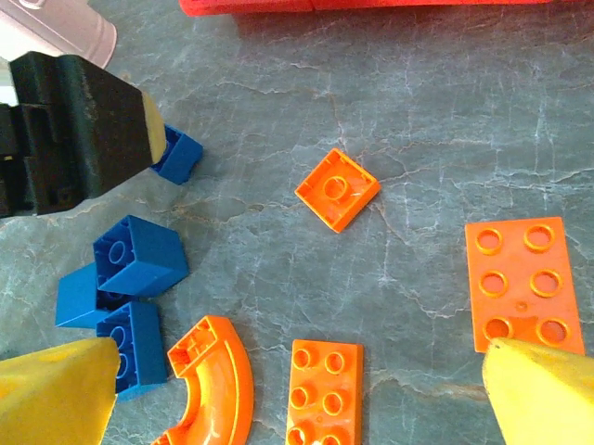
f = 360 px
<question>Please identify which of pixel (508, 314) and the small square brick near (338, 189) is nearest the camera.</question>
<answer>That would be pixel (508, 314).</answer>
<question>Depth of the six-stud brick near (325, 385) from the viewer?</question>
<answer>156mm, roughly.</answer>
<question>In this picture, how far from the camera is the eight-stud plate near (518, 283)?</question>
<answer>Looks like 127mm.</answer>
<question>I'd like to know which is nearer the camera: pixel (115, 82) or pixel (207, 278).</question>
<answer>Pretty sure it's pixel (115, 82).</answer>
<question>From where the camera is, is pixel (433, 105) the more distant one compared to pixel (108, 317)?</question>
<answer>no</answer>
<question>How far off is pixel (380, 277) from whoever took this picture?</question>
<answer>Around 170mm.</answer>
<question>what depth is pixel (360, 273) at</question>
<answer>Close to 175mm.</answer>
